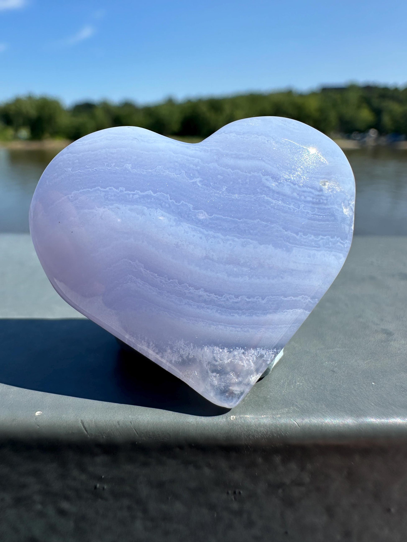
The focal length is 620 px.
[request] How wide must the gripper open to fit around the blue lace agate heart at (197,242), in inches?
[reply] 2.3 inches
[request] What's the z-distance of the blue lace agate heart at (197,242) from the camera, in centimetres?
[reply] 11.1 centimetres
